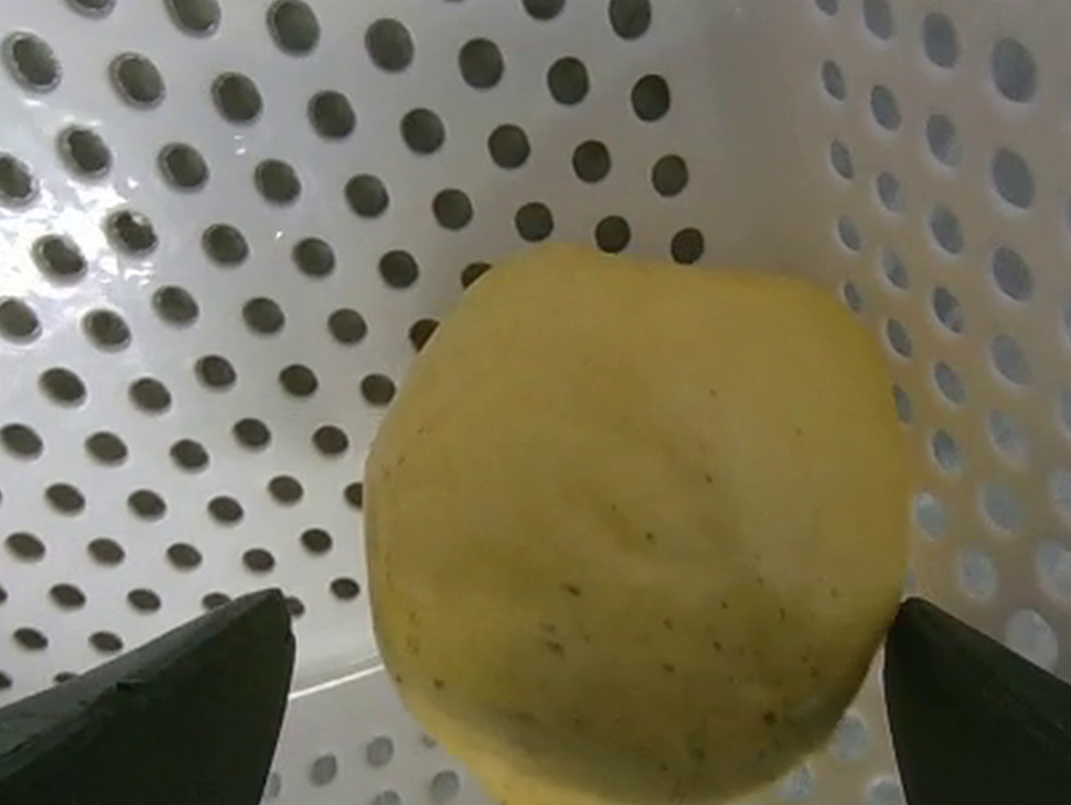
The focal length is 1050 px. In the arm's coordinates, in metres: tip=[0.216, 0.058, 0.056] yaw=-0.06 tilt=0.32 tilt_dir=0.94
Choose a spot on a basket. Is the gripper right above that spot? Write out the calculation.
Basket: at (131, 158)
Going straight down, the gripper lands at: (579, 622)
Error right in the image ≈ -0.055 m
Error up in the image ≈ 0.058 m
Image right, in the arm's axes = (cos(yaw), sin(yaw)) = (cos(-0.06), sin(-0.06)) = (0.998, -0.060)
Image up, in the arm's axes = (-sin(yaw), cos(yaw)) = (0.060, 0.998)
Move = error right · image right + error up · image up = -0.055 · (0.998, -0.060) + 0.058 · (0.060, 0.998) = (-0.051, 0.061) m
Goal = tip + move = (0.216, 0.058) + (-0.051, 0.061) = (0.165, 0.119) m
Distance to move = √((-0.051)² + 0.061²) = 0.080 m
Lined up (within 0.02 m)? 0.080 ≥ 0.02, so no
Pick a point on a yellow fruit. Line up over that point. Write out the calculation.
Yellow fruit: at (640, 478)
Going straight down, the gripper lands at: (579, 622)
Error right in the image ≈ 0.006 m
Error up in the image ≈ 0.034 m
Image right, in the arm's axes = (cos(yaw), sin(yaw)) = (cos(-0.06), sin(-0.06)) = (0.998, -0.060)
Image up, in the arm's axes = (-sin(yaw), cos(yaw)) = (0.060, 0.998)
Move = error right · image right + error up · image up = 0.006 · (0.998, -0.060) + 0.034 · (0.060, 0.998) = (0.008, 0.034) m
Goal = tip + move = (0.216, 0.058) + (0.008, 0.034) = (0.224, 0.092) m
Distance to move = √(0.008² + 0.034²) = 0.035 m
Lined up before the move (within 0.02 m)? 0.035 ≥ 0.02, so no
